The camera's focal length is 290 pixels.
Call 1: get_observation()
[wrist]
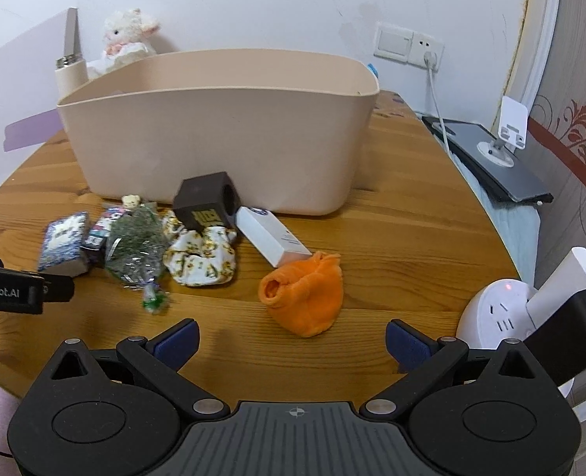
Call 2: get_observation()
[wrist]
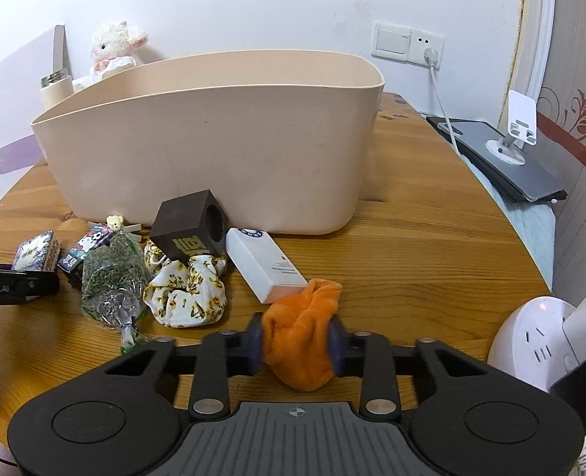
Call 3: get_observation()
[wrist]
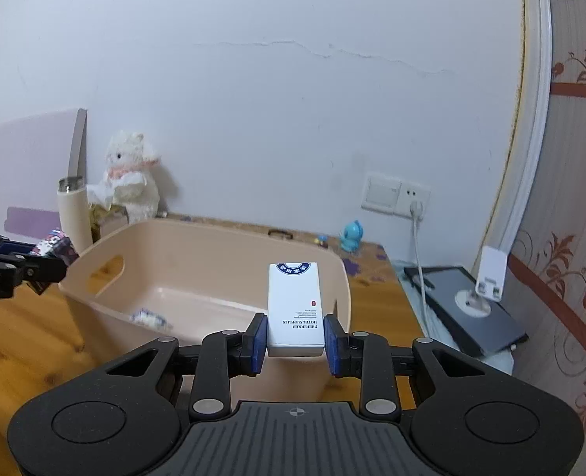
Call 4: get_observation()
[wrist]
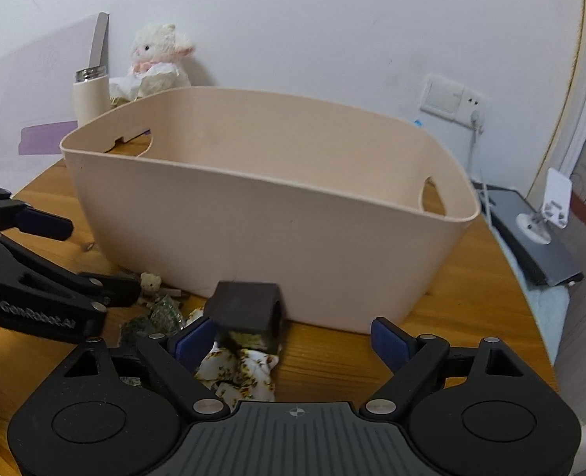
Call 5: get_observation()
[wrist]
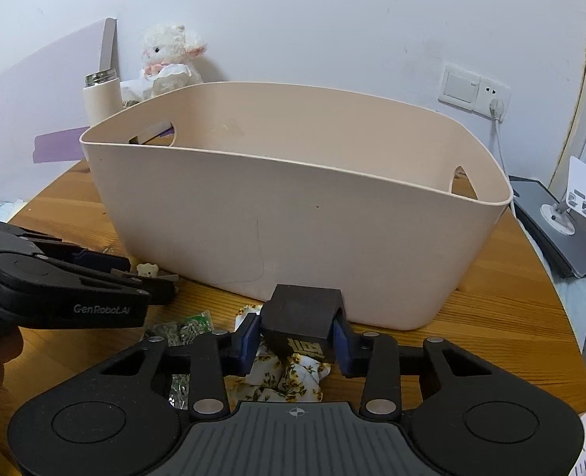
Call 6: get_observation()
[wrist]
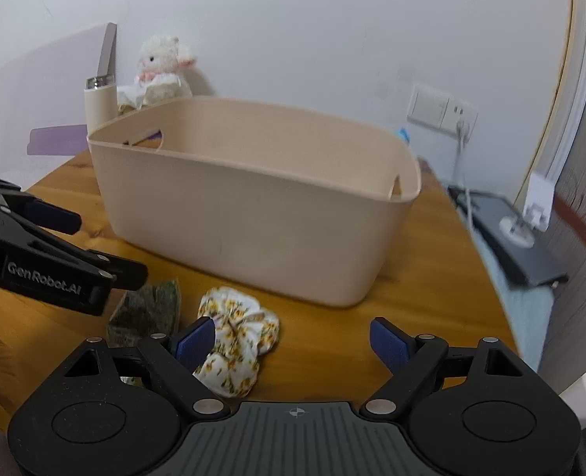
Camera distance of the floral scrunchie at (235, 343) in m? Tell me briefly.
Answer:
0.192 m from the camera.
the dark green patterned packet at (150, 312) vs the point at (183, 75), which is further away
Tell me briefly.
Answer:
Farther: the point at (183, 75)
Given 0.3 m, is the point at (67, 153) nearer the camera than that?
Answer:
No.
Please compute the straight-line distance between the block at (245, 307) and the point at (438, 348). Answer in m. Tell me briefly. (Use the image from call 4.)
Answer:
roughly 0.113 m
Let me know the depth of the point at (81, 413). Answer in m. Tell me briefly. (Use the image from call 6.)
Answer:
I'd say 0.043 m.
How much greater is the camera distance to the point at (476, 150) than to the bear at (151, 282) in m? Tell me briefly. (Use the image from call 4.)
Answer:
The point at (476, 150) is 0.409 m farther back.
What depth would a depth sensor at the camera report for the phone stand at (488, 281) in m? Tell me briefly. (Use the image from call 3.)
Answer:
Somewhere near 0.532 m.
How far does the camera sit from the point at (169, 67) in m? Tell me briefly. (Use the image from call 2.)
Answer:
I'd say 0.312 m.
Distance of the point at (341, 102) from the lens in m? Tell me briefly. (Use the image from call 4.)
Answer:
Approximately 0.608 m.
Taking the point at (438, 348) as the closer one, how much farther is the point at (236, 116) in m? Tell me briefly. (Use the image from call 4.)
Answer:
Something like 0.244 m.
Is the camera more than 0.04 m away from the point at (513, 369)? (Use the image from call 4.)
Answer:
Yes.
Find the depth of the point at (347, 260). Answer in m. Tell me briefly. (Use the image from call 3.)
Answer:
It's roughly 0.650 m from the lens.
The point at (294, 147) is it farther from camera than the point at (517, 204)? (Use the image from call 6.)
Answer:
No.
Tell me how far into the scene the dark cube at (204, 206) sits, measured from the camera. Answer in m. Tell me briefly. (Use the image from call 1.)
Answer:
Roughly 0.208 m from the viewpoint.
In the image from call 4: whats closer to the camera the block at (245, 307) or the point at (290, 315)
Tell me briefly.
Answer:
The block at (245, 307), by the look of it.
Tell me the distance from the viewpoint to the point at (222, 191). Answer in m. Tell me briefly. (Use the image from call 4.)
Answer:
It's about 0.142 m away.
